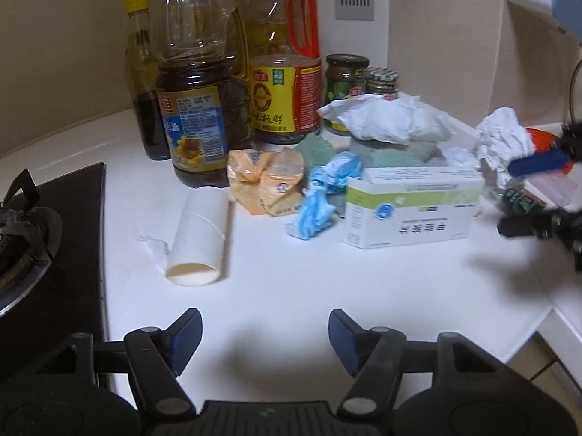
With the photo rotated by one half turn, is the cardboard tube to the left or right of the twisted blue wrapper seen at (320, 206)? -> right
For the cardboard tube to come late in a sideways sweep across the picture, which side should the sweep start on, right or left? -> right
